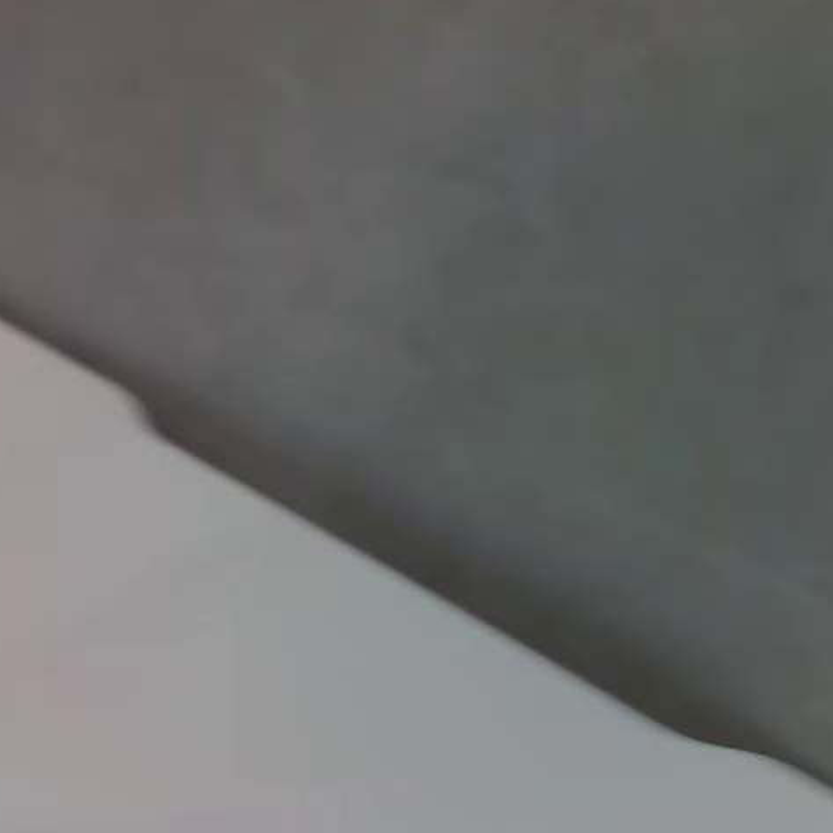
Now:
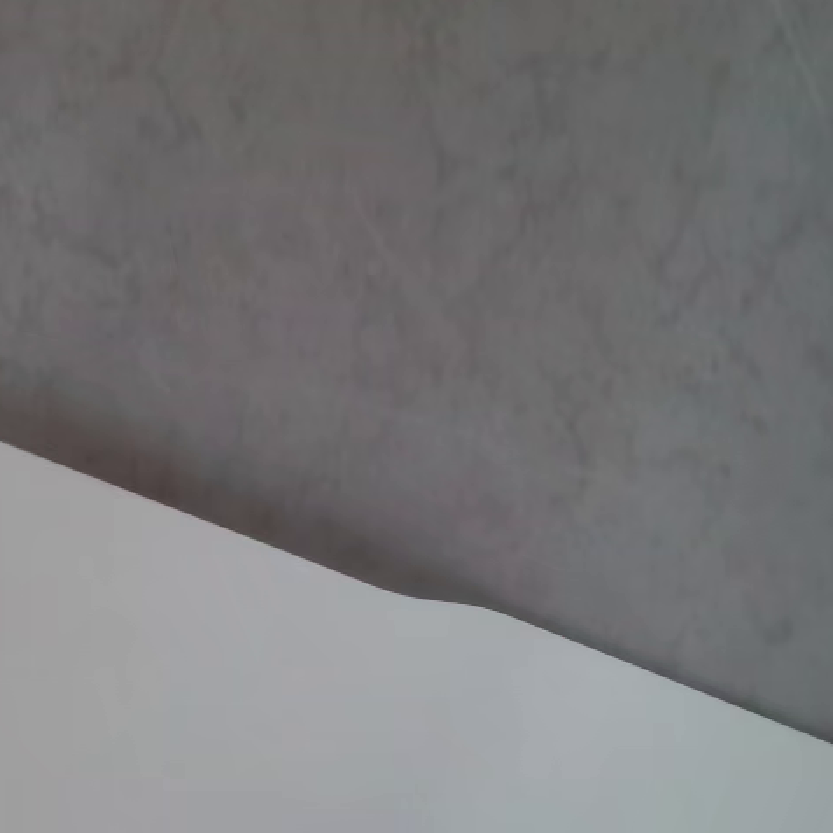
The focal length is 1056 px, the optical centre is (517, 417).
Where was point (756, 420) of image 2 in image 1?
out of view
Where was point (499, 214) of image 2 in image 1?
[814, 346]
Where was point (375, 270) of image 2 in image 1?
[667, 385]
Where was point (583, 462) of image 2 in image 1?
out of view
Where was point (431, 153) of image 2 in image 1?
[745, 275]
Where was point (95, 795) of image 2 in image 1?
out of view
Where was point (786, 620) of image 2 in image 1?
out of view
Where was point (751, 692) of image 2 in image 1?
out of view
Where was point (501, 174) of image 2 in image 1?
[822, 305]
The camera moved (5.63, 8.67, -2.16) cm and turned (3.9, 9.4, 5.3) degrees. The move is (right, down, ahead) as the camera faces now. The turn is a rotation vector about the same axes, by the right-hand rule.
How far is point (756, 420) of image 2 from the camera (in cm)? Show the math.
Same point in image 1: out of view, so can't triangulate
Estimated depth ~ 47.9 cm
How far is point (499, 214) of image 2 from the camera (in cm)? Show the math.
Same point in image 1: (814, 346)
Lens distortion: small
Without the rotation = (814, 346) rotated by (-3.9, -9.4, -5.3) degrees = (629, 401)
Disparity in y = 401 - 214 = 187 px
Pixels from centre = 401 - 417 = -16 px
Depth = (focal length * move down - pixels from centre * move ahead) / disparity = (1056 * 8.67 - (-16) * (-2.16)) / 187 = (9155.52 - 34.56) / 187 = 9120.96 / 187 = 48.8 cm
